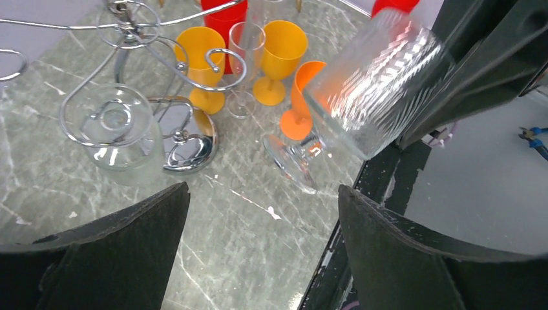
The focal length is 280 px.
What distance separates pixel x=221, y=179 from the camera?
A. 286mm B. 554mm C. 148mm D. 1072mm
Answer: B
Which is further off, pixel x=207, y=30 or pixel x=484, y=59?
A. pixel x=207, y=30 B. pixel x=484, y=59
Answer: A
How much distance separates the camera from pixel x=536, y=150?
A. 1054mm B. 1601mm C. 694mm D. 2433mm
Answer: C
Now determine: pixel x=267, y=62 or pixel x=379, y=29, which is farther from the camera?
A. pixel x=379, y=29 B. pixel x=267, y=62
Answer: B
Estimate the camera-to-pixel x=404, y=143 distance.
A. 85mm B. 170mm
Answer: B
